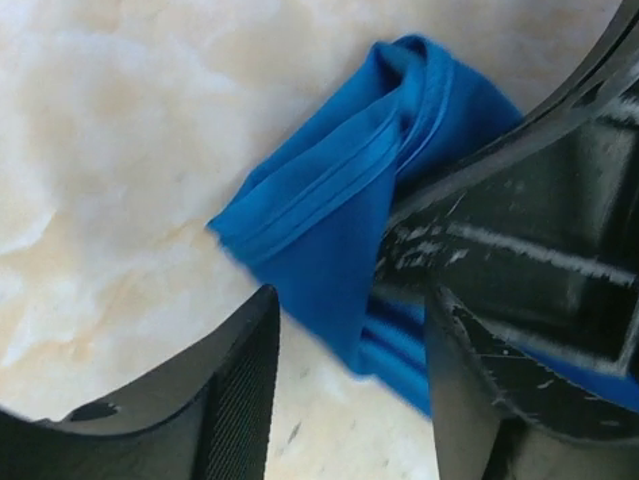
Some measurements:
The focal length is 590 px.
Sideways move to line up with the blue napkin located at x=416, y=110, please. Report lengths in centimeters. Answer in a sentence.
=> The lateral shift required before the jaws line up with the blue napkin located at x=416, y=110 is 1.7cm to the right.
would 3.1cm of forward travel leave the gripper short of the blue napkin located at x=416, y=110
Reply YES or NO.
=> YES
